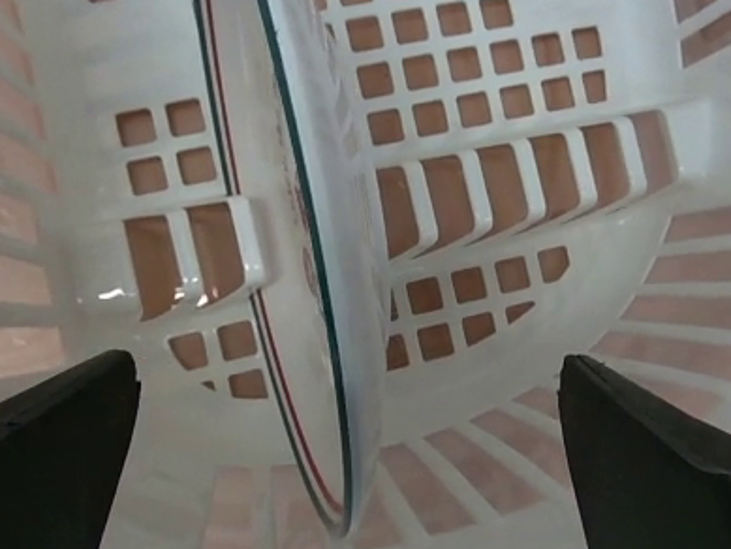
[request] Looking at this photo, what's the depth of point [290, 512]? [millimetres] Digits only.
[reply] 244
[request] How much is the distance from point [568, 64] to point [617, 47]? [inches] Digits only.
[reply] 1.1
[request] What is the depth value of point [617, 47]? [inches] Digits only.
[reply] 14.1
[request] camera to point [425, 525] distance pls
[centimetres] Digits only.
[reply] 21.7
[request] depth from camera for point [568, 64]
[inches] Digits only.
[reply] 14.0
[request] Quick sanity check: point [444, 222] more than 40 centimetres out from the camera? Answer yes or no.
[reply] no
